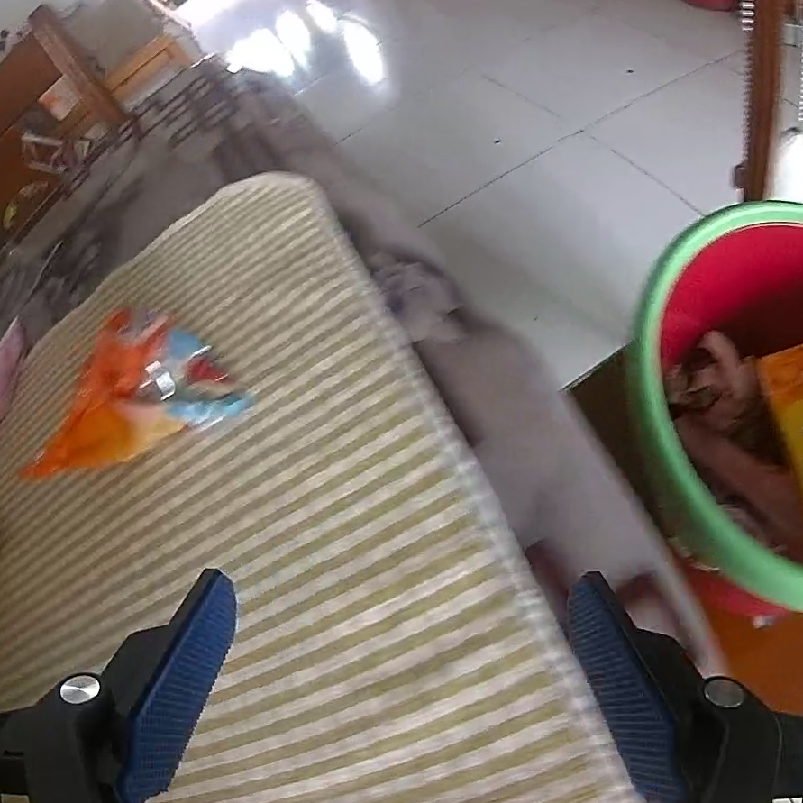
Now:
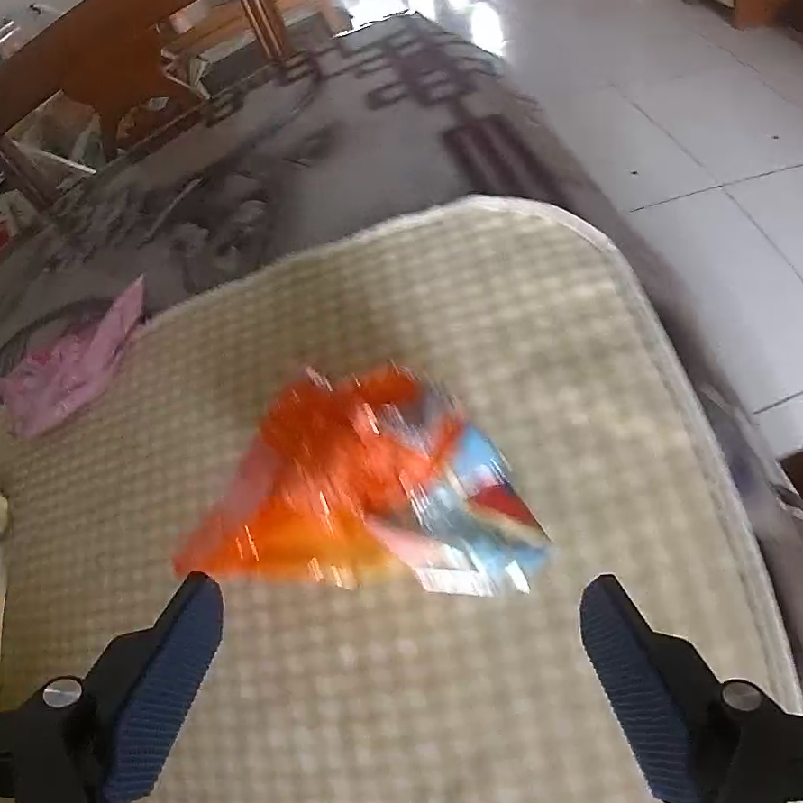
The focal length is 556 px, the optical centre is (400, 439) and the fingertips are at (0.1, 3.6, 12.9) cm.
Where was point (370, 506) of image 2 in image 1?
[114, 395]
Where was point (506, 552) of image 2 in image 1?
[214, 406]
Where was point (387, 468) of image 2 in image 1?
[117, 365]
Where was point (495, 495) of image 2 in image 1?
[198, 369]
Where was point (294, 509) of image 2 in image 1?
[79, 415]
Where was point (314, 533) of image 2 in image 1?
[94, 426]
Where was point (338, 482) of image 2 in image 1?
[97, 386]
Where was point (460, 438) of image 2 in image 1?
[166, 336]
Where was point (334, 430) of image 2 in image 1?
[97, 357]
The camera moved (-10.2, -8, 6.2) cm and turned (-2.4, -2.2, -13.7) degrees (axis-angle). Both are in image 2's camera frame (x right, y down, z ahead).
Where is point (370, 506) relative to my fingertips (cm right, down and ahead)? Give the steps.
Same point in image 1: (114, 395)
Lens distortion: too large to triangulate
Depth ≈ 16.9 cm
Right of the camera = (x − centre x) × depth ÷ focal length = (370 − 400) × 16.9 ÷ 556 = -0.9 cm
Down from the camera = (y − centre y) × depth ÷ focal length = (506 − 439) × 16.9 ÷ 556 = 2.0 cm
Offset = (right, down, depth) − fingertips = (-0.9, 2.0, 16.9) − (0.1, 3.6, 12.9) = (-1.0, -1.6, 4.0) cm
Between the fingers? no
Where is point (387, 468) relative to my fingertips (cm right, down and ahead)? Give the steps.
Same point in image 1: (117, 365)
Lens distortion: too large to triangulate
Depth ≈ 16.4 cm
Right of the camera = (x − centre x) × depth ÷ focal length = (387 − 400) × 16.4 ÷ 556 = -0.4 cm
Down from the camera = (y − centre y) × depth ÷ focal length = (468 − 439) × 16.4 ÷ 556 = 0.9 cm
Offset = (right, down, depth) − fingertips = (-0.4, 0.9, 16.4) − (0.1, 3.6, 12.9) = (-0.5, -2.7, 3.5) cm
Between the fingers? no
